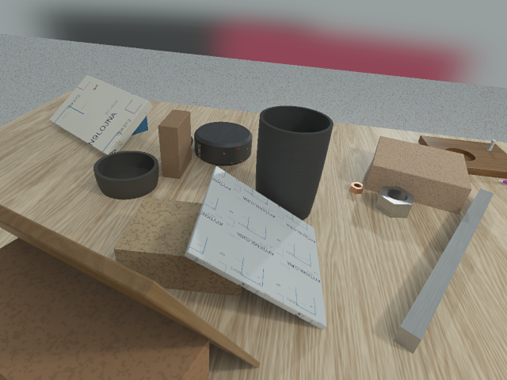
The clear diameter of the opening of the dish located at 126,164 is 65 mm.
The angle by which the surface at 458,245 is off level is 0 deg.
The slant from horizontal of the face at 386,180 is 90 deg.
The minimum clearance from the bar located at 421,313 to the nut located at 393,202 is 51 mm.
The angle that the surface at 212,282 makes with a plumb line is 0 deg.
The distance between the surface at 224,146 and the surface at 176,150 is 71 mm.
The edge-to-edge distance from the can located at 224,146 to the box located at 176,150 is 8 mm.
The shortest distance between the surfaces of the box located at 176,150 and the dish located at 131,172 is 5 mm.
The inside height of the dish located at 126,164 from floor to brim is 21 mm.
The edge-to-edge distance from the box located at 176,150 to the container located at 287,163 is 102 mm.
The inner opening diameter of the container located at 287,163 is 70 mm.
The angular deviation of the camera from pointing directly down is 57 deg.
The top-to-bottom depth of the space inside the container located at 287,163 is 106 mm.
